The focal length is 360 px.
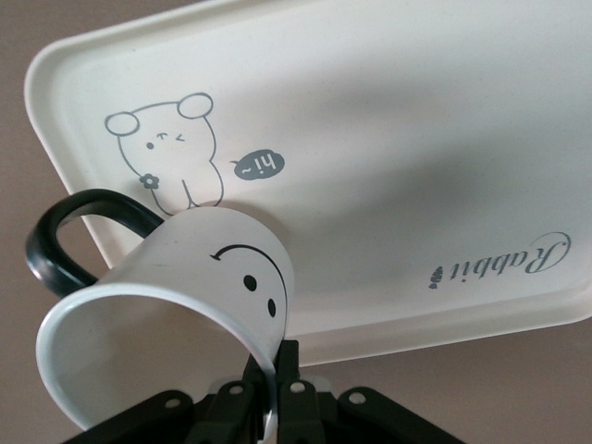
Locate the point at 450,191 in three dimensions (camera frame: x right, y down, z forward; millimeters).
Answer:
(87, -20, 205)

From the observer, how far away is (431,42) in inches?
6.76

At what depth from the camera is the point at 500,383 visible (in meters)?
0.270

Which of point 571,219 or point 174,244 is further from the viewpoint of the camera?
point 571,219

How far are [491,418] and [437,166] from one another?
22.2 cm

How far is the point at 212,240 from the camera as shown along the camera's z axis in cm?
14.7

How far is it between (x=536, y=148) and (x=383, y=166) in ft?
0.275

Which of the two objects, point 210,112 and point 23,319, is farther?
point 23,319

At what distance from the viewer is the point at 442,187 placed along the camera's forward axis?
0.669 feet

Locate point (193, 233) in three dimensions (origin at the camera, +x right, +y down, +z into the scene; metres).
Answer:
(-0.044, 0.003, 0.150)

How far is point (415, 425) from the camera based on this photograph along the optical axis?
3.79 inches

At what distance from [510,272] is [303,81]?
174 mm

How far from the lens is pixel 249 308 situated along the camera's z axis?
0.127 meters

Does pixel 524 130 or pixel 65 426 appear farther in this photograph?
pixel 65 426

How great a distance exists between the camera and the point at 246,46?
17.3cm

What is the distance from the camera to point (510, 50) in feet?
0.568

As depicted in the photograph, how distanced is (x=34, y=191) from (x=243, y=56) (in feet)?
0.482
